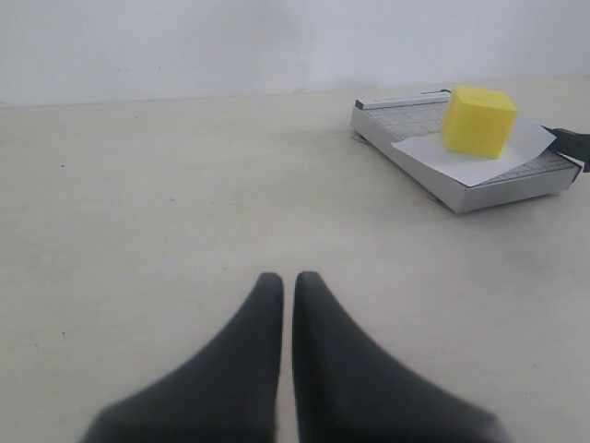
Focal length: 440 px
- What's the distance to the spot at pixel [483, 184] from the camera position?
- Its depth is about 47.0 cm.
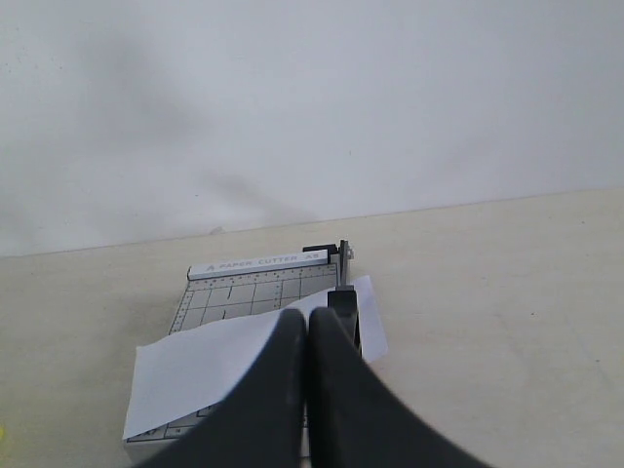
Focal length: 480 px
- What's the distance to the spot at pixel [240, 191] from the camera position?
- Its depth is about 67.9 cm.
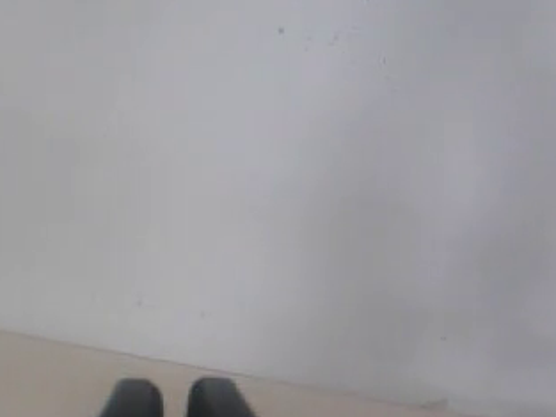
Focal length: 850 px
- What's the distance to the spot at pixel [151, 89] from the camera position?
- Its depth is about 64.3 cm.
